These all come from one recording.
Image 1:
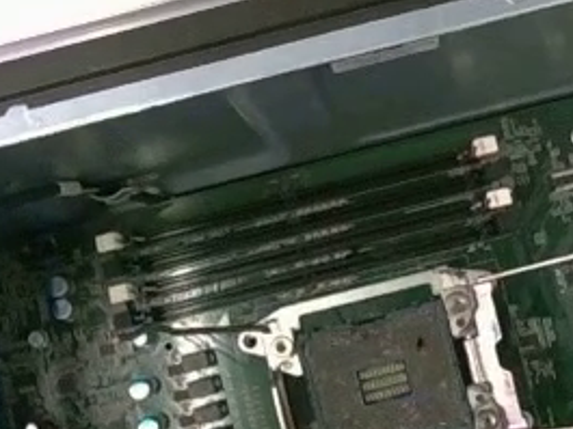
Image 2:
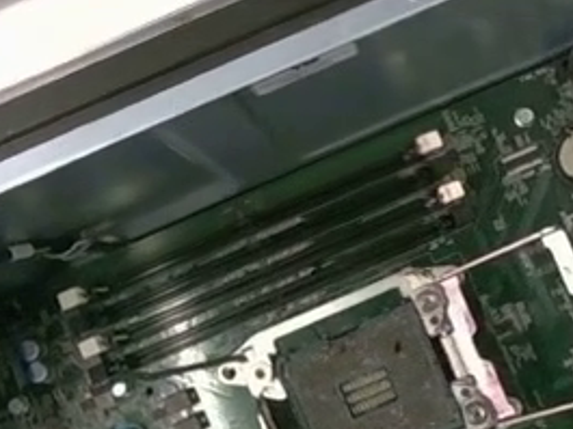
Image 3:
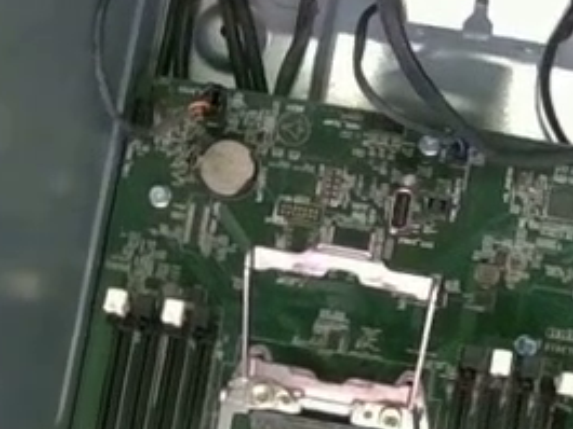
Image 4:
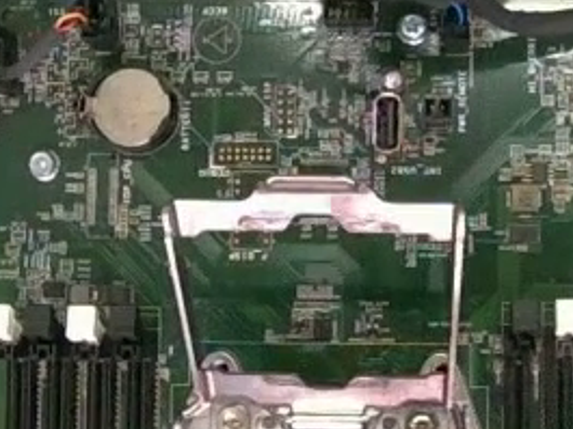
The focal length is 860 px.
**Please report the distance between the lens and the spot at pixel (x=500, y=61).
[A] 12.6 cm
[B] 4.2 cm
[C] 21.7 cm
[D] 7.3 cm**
C

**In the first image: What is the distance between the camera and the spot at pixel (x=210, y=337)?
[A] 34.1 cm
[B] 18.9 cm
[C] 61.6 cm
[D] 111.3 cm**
A

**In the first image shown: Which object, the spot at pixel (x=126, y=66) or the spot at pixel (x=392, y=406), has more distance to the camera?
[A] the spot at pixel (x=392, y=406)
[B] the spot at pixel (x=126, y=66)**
A

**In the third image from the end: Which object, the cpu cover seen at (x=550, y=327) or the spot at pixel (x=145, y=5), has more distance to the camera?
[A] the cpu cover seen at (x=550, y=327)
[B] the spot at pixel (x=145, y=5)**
B

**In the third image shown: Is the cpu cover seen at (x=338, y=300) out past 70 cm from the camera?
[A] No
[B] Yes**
A

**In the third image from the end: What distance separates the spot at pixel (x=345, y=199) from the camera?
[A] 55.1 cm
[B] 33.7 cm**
B

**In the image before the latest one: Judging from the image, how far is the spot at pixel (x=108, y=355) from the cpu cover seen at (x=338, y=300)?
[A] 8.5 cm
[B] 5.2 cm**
A

